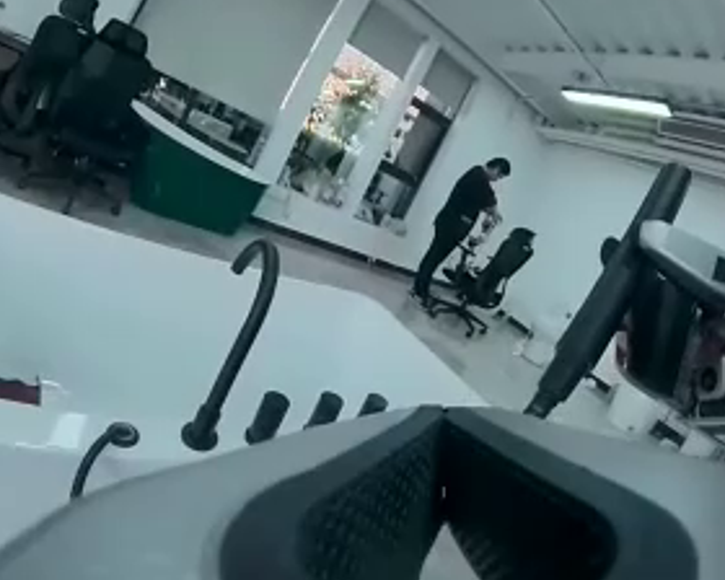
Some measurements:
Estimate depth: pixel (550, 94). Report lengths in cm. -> 394.9 cm
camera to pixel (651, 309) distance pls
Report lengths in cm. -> 24.1 cm
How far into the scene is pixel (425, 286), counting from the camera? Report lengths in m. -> 3.832 m
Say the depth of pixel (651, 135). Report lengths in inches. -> 124.7 in
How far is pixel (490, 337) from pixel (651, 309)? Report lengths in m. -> 3.782 m
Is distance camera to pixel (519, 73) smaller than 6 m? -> Yes
